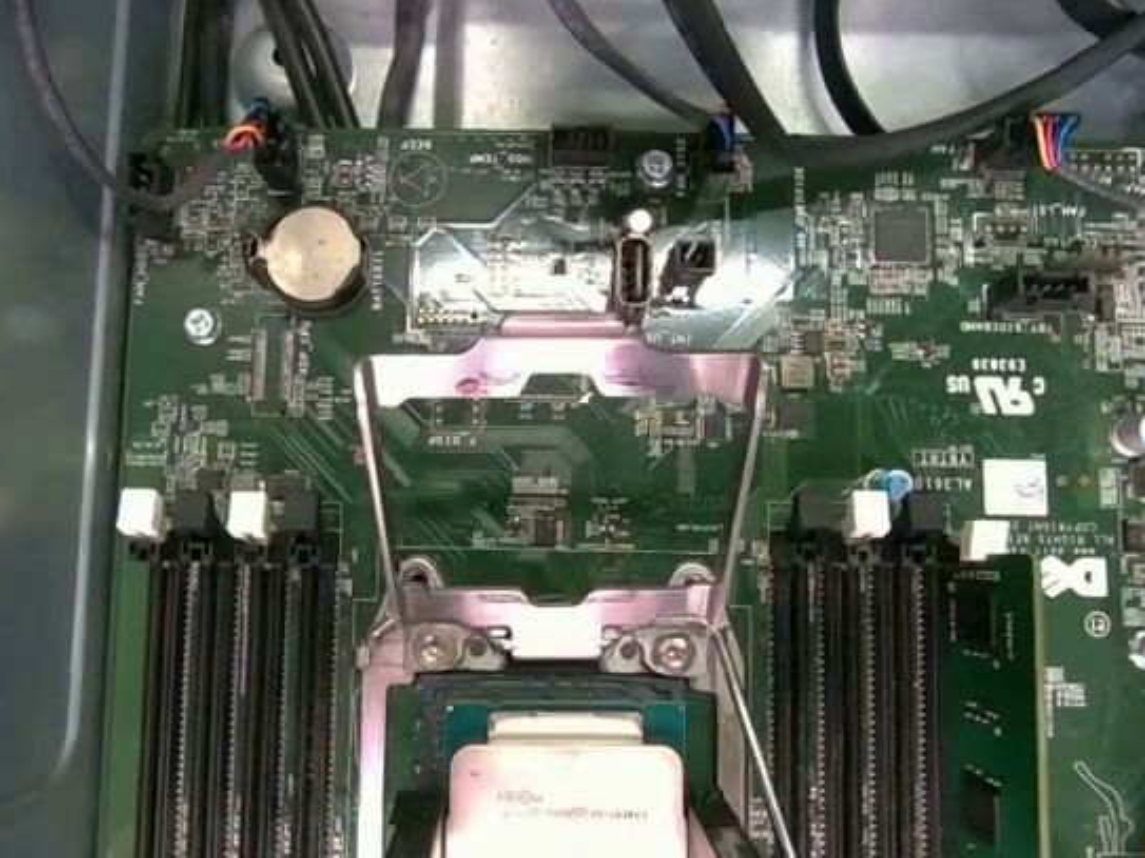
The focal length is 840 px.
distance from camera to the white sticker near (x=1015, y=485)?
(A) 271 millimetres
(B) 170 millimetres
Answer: (B)
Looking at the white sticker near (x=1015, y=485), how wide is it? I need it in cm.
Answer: 1.3 centimetres
